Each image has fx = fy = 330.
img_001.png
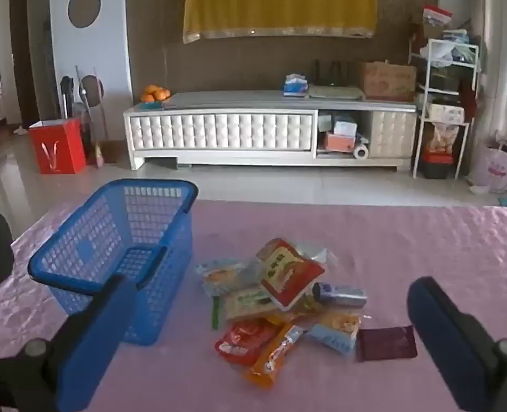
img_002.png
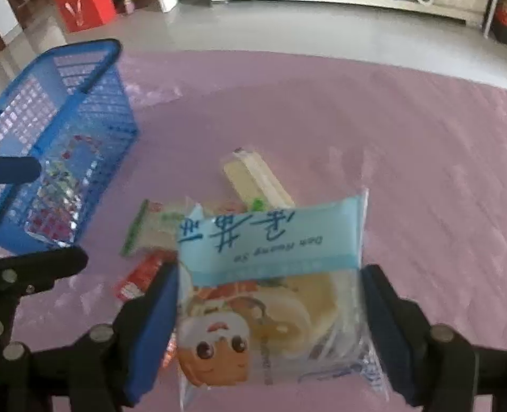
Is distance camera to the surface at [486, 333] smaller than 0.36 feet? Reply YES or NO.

NO

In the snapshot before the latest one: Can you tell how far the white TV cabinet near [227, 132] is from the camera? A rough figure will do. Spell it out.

Six feet

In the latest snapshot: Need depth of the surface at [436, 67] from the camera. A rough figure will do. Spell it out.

Three feet

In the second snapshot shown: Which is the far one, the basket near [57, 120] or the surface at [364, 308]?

The basket near [57, 120]

